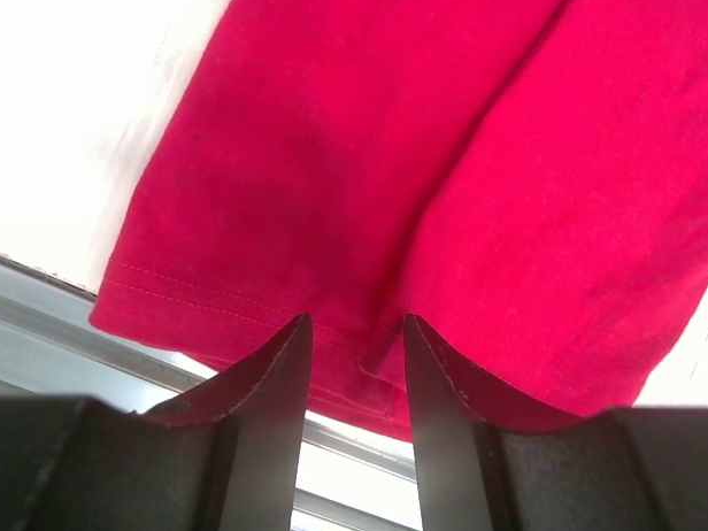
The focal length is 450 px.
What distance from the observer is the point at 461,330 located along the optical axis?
0.580 feet

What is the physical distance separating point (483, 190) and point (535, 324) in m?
0.059

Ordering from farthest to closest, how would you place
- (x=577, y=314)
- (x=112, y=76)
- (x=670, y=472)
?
(x=577, y=314) > (x=112, y=76) > (x=670, y=472)

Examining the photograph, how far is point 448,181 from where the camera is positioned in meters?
0.166

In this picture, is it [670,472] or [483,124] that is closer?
[670,472]

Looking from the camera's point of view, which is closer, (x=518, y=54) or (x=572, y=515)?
(x=572, y=515)

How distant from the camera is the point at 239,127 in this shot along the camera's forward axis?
0.155 m

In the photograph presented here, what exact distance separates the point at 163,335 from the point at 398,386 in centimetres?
8.8

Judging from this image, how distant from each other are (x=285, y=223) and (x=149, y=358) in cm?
7.2

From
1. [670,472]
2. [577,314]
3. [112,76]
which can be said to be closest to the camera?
[670,472]

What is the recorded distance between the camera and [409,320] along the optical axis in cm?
14.7

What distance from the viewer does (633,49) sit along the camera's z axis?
168mm

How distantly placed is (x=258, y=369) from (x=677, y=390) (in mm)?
204

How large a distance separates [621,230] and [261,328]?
147mm

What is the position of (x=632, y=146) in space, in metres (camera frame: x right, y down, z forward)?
(0.109, -0.047, 0.174)

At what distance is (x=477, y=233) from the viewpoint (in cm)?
17.1

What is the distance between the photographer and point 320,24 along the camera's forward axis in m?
0.153

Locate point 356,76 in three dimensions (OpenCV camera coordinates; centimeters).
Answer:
(0.1, -6.6, 15.8)

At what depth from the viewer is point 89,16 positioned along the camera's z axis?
147 millimetres

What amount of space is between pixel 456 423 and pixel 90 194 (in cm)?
14.6

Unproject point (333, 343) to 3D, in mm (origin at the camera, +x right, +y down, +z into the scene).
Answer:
(-8, 29, 170)

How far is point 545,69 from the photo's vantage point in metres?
0.164

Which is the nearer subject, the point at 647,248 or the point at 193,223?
the point at 193,223
